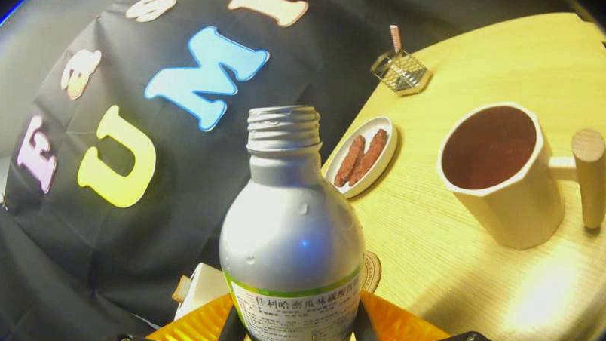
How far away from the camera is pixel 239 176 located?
70.0 centimetres

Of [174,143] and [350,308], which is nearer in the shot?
[350,308]

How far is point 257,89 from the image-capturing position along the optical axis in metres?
0.71

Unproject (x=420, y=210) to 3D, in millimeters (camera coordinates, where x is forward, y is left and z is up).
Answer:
(293, -153, -57)

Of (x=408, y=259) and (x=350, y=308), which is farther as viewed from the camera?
(x=408, y=259)

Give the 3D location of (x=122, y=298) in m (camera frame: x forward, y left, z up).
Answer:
(0.614, 0.680, -0.521)

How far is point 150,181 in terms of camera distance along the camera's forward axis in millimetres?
646

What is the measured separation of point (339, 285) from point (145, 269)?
2.748 feet

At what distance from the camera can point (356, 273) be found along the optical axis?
91mm

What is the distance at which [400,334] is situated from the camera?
7.8 cm

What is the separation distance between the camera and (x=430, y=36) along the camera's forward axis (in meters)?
0.72

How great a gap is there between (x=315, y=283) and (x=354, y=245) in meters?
0.02

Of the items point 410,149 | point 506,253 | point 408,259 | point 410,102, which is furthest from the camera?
point 410,102

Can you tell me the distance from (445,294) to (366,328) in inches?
5.90

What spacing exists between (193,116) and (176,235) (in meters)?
0.41

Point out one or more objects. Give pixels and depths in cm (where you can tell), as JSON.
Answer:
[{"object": "cup", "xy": [503, 174]}, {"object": "small oval dish", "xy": [362, 155], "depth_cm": 50.5}, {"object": "bottle", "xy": [292, 253], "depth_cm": 7.8}, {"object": "little wire holder", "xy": [402, 69]}, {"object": "wooden counter", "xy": [488, 276], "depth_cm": 15.5}, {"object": "round coaster", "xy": [371, 270], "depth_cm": 28.2}]

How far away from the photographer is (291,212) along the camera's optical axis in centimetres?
8.4

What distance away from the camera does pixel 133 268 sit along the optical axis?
630 millimetres
